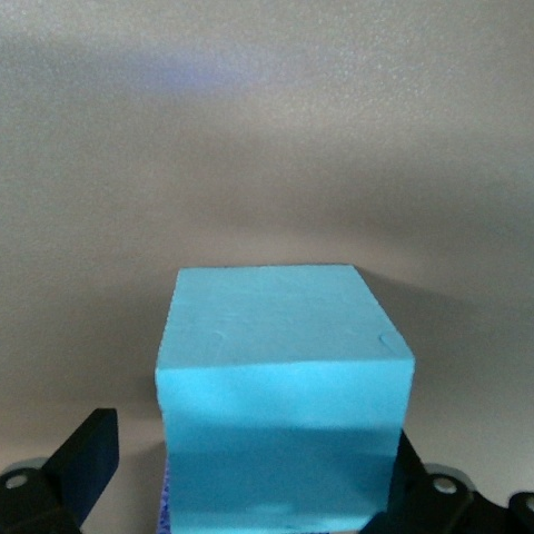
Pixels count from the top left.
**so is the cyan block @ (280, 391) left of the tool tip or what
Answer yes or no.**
No.

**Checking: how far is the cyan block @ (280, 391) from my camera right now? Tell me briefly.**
Looks like 10.4 centimeters.

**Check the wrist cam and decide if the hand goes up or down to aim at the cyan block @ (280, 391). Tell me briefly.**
Shift up, then it points at the cyan block @ (280, 391).

